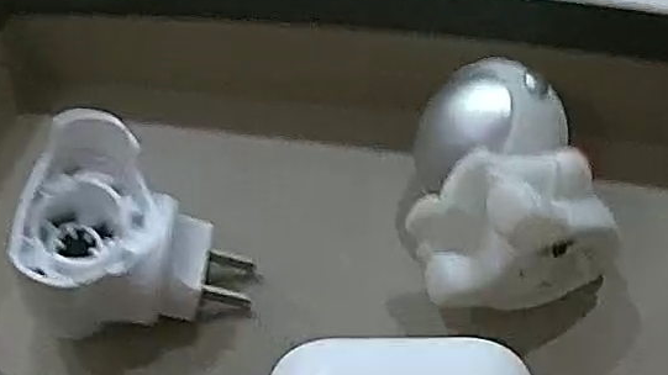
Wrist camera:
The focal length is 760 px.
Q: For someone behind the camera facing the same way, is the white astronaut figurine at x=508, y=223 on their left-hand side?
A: No.
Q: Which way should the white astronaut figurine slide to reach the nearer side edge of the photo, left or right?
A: Right.
